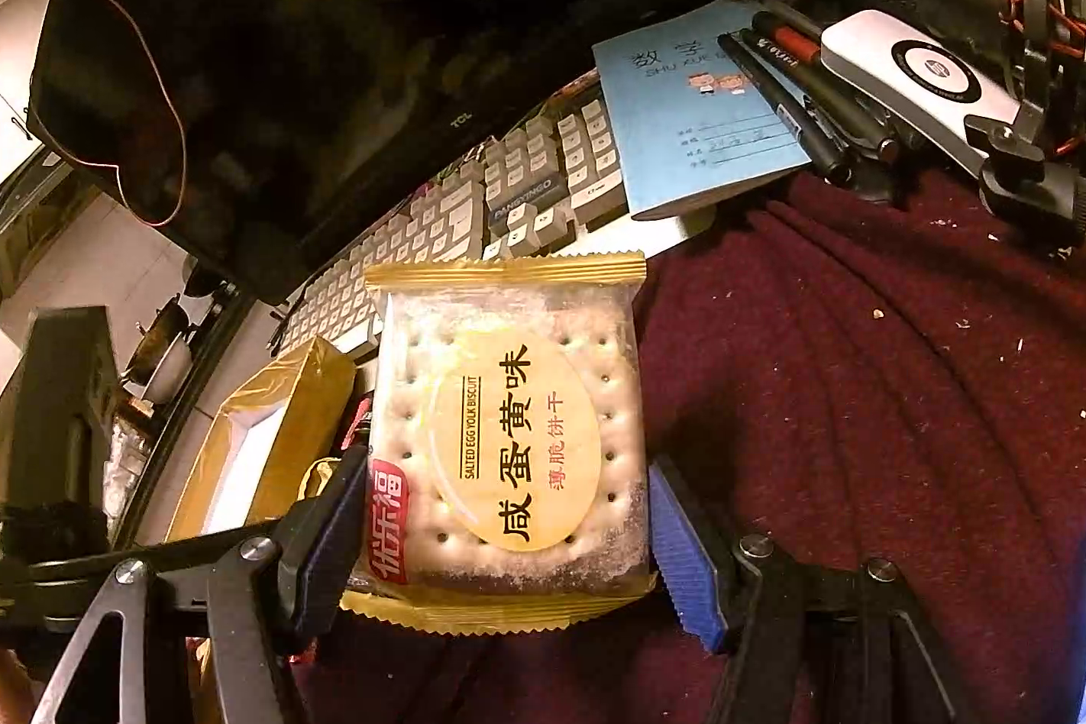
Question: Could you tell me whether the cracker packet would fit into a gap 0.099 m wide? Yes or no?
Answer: yes

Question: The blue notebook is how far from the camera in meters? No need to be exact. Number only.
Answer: 0.19

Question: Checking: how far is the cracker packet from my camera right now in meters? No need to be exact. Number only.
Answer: 0.11

